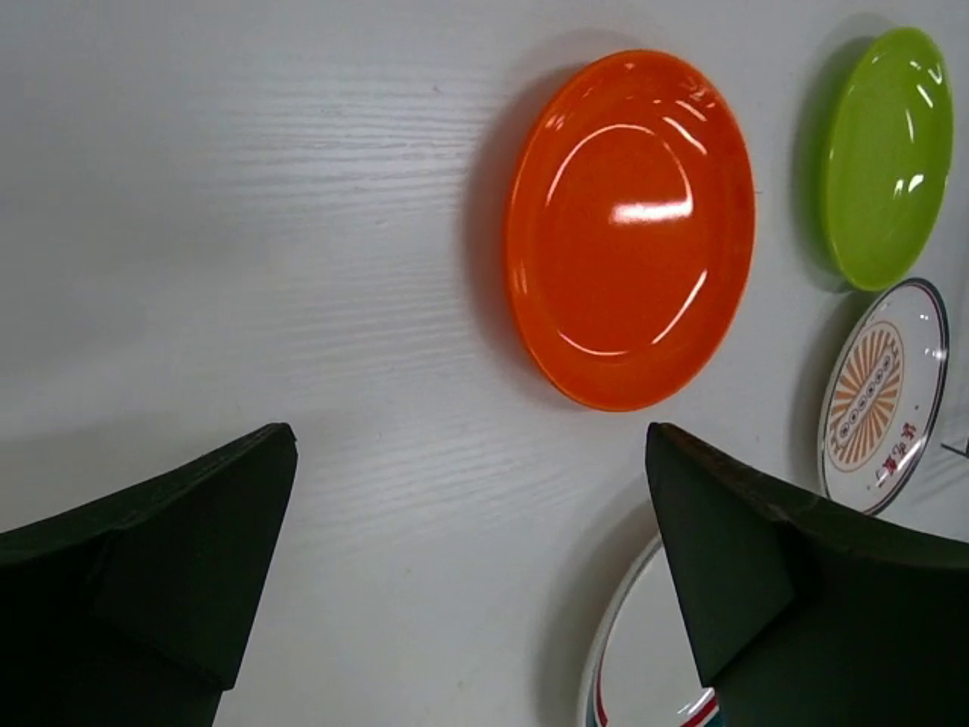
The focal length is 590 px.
Q1. Estimate the camera's range to the lime green plate near [889, 144]. Use cm. No need to be exact. Leave out the unit.
A1. 37

Q2. Is the patterned plate near [883, 397] on the left or right of the gripper as seen in the photo?
A2. right

Q3. What is the current distance between the fingertips and the orange plate near [630, 215], in cm? No need to be exact. Leave out the unit.
A3. 16

Q4. What forward distance along the gripper's axis separates the fingertips from the patterned plate near [883, 397], in cm? No need to be exact. Leave out the unit.
A4. 18

